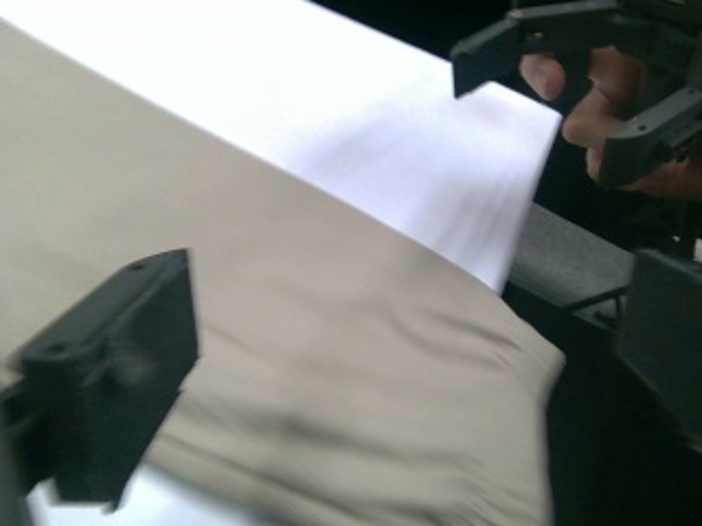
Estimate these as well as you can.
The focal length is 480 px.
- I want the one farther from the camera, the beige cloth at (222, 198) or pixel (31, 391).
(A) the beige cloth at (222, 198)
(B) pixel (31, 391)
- A
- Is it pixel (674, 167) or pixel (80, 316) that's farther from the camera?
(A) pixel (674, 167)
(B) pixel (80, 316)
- A
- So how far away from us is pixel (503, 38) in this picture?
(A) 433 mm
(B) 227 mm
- B
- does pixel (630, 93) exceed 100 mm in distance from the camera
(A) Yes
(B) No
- A
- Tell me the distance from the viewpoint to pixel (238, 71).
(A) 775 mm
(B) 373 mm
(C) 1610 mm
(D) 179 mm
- B
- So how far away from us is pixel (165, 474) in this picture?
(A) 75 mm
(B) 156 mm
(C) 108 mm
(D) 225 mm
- B
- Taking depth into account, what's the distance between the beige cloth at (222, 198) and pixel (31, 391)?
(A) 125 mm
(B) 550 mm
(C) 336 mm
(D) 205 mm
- D
